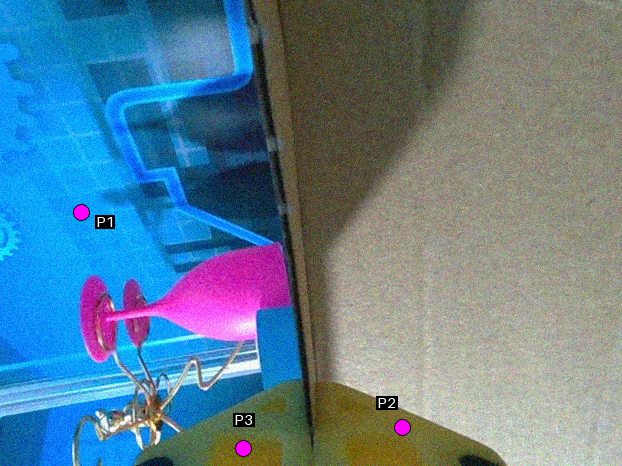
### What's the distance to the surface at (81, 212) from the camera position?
552 mm, roughly.

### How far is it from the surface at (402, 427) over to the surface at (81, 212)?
The distance is about 564 mm.

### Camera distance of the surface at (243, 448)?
It's about 71 mm away.

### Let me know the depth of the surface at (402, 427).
Estimated at 72 mm.

